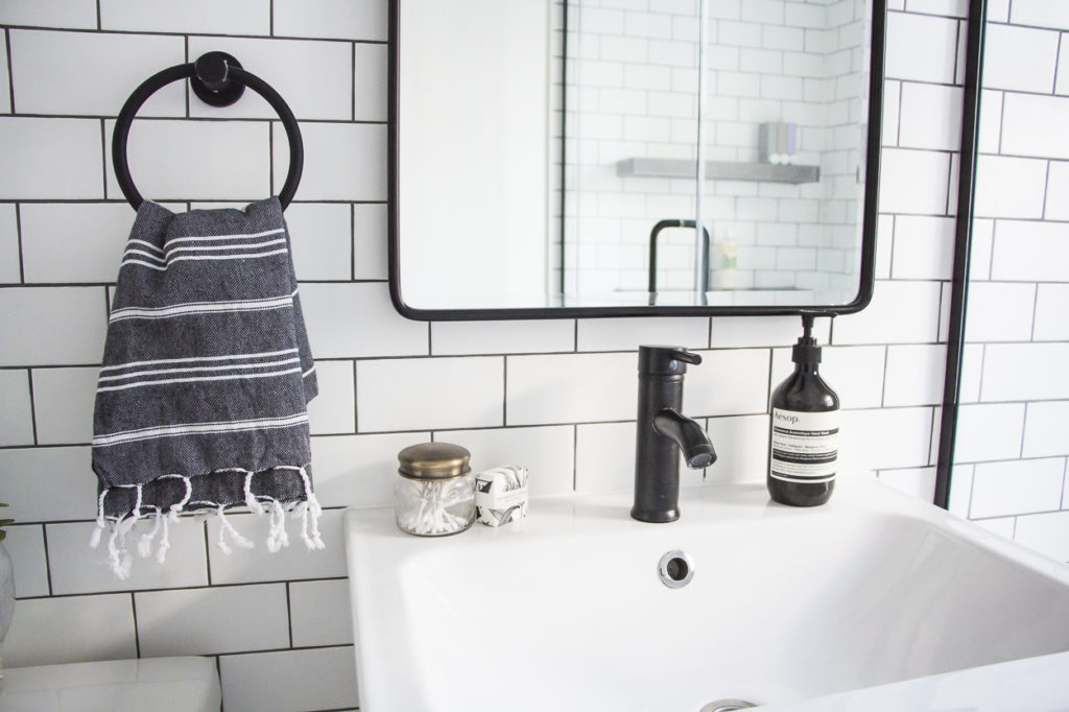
Query: Tell me the distance from the camera to the black soap dispenser bottle near <804, 431>. Give it in centimetres. Reply in plain English.
Result: Maybe 90.1 cm.
Query: Please tell me the depth of the brass jar lid near <433, 460> as seen from the camera. Give it in centimetres. Reply in plain English.
Result: Estimated at 82.0 cm.
Query: How far away from the viewer does the spot at <1011, 129> sit? Give it in centimetres. Reply in plain English.
Result: Maybe 103.3 cm.
Query: how far away is the spot at <161, 449> from the camera in this shot
Give it in centimetres. Reply in plain English.
Result: I'd say 73.8 cm.
Query: Is the camera more than 130 cm away from the glass jar with brass lid near <434, 490>? Yes or no?
Result: no
Query: Between the black soap dispenser bottle near <804, 431> and the striped hand towel near <205, 381>, how far is it? Give it in centimetres. Reply in plain English.
Result: Estimated: 57.1 cm.
